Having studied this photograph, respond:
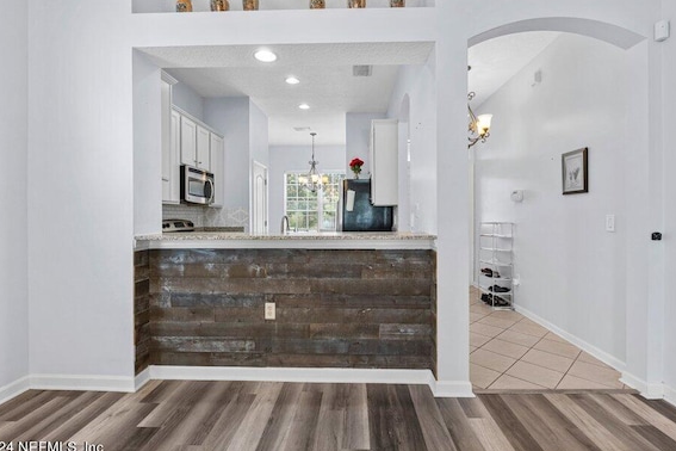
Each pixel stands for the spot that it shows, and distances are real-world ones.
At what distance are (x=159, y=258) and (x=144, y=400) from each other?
89cm

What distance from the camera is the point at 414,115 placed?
3273 millimetres

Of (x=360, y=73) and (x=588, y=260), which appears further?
(x=360, y=73)

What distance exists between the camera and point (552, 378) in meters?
2.66

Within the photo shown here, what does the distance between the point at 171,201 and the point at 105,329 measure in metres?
1.59

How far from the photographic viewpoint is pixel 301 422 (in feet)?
6.97

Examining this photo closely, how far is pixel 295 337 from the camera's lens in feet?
8.69

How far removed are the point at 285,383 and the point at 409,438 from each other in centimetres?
97

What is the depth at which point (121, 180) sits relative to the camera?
2.52 m

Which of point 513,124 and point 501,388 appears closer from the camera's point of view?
point 501,388

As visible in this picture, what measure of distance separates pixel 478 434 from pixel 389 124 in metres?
2.98

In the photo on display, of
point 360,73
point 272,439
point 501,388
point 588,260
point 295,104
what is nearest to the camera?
point 272,439

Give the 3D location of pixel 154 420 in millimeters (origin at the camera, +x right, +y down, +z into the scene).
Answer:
(-1006, 1068, 2175)

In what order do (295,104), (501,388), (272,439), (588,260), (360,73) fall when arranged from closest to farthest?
(272,439)
(501,388)
(588,260)
(360,73)
(295,104)

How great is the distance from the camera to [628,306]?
96.9 inches

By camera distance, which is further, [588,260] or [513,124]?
[513,124]

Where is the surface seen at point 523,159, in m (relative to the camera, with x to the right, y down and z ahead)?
(2.12, -0.76, 4.31)

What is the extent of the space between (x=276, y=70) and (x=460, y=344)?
3.32 metres

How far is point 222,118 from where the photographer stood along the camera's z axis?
5.29 meters

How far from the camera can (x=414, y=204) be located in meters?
3.29

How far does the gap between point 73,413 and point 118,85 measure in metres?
1.99

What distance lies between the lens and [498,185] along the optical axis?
505 cm

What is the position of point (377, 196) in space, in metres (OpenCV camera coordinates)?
(0.42, -0.31, 4.05)
